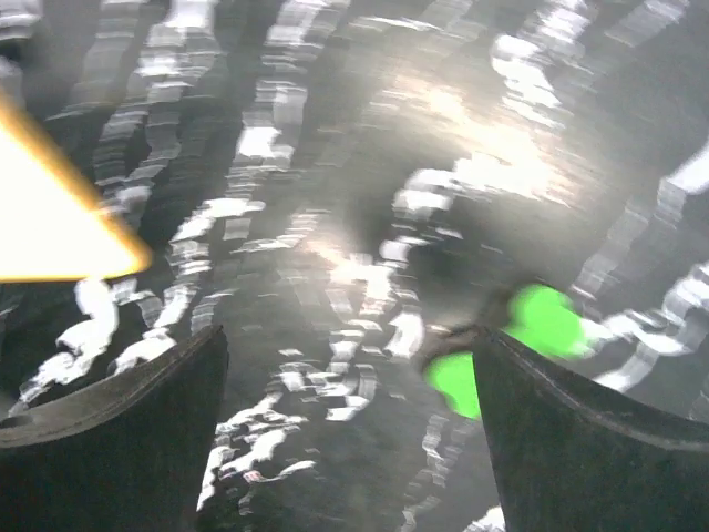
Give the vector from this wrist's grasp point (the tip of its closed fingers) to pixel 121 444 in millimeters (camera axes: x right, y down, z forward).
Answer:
(-32, 11, -69)

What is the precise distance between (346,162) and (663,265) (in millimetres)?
160

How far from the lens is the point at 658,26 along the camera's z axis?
0.675 feet

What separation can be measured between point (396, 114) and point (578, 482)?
190mm

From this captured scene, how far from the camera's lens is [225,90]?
0.805ft

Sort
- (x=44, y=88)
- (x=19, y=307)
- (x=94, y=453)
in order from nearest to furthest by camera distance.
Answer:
(x=94, y=453)
(x=44, y=88)
(x=19, y=307)

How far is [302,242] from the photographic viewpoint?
0.835 feet

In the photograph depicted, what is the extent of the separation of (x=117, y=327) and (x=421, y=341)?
180mm

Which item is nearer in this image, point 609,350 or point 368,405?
point 609,350

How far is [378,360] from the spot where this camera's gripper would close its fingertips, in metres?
0.118

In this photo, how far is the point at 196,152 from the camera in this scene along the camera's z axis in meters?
0.255

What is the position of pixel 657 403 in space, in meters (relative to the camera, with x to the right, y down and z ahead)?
(0.153, 0.069, 0.238)

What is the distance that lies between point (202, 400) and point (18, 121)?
0.242m

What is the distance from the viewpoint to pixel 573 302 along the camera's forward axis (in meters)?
0.234

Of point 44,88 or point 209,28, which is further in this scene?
point 44,88

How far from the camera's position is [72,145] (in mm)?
267

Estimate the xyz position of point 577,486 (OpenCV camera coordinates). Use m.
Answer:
(0.037, 0.036, 0.078)

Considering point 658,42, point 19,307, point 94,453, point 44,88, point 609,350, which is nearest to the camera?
point 94,453

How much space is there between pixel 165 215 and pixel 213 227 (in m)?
0.029

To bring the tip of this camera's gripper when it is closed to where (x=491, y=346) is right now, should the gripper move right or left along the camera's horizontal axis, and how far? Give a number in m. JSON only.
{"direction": "right", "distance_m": 0.044}

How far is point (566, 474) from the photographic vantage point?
82 mm

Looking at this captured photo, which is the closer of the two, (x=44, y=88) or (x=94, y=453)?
(x=94, y=453)

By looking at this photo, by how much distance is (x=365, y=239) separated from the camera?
0.248m

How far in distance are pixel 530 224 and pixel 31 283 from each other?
11.40 inches

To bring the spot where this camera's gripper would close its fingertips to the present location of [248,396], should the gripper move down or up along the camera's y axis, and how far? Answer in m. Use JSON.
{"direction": "down", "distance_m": 0.057}

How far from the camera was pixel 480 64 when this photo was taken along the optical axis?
222 mm

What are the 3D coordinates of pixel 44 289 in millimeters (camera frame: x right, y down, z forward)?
(-188, 14, 290)
